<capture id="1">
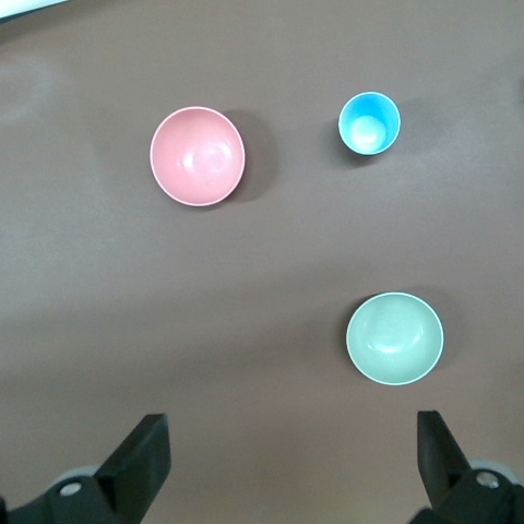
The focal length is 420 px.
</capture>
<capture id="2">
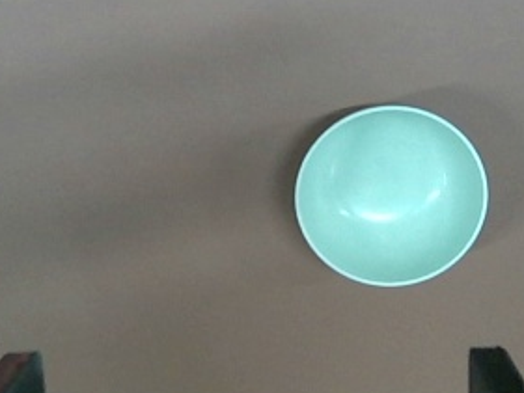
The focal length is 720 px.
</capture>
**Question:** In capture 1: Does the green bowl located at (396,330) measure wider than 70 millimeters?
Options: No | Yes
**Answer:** Yes

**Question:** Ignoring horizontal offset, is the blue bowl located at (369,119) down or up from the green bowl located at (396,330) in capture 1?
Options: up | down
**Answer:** up

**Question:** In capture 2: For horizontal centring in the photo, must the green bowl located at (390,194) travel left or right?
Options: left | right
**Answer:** left

